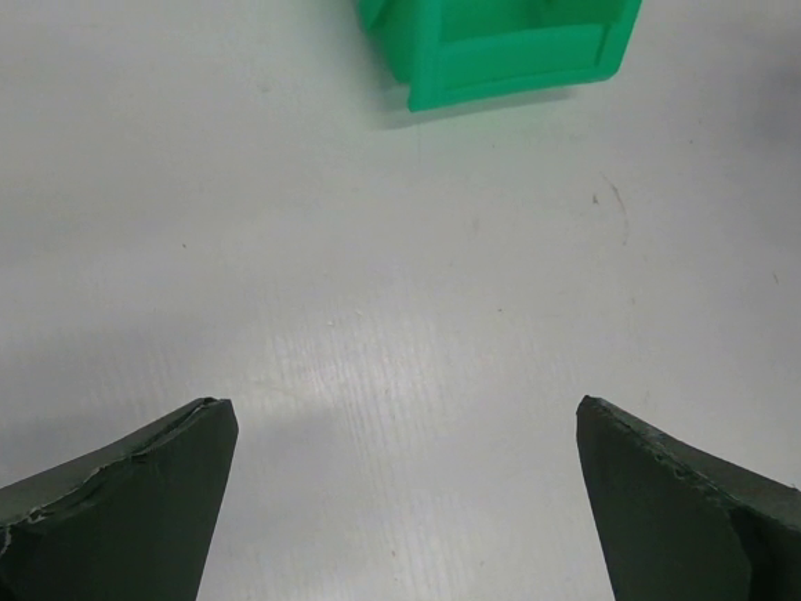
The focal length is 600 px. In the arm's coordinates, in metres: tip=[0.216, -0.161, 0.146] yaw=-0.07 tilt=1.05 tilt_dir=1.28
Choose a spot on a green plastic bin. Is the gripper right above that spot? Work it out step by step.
Green plastic bin: pixel (471, 49)
Going straight down, the gripper lands at: (297, 415)
Gap right in the picture ≈ 0.063 m
Gap up in the picture ≈ 0.162 m
Picture right, in the arm's axes = (cos(yaw), sin(yaw)) = (cos(-0.07), sin(-0.07)) = (0.998, -0.070)
Picture up, in the arm's axes = (-sin(yaw), cos(yaw)) = (0.070, 0.998)
Move = gap right · picture right + gap up · picture up = 0.063 · (0.998, -0.070) + 0.162 · (0.070, 0.998) = (0.074, 0.157) m
New position = tip + move = (0.216, -0.161) + (0.074, 0.157) = (0.290, -0.004) m
Distance to move = √(0.074² + 0.157²) = 0.174 m
Lined up (within 0.02 m)? 0.174 ≥ 0.02, so no
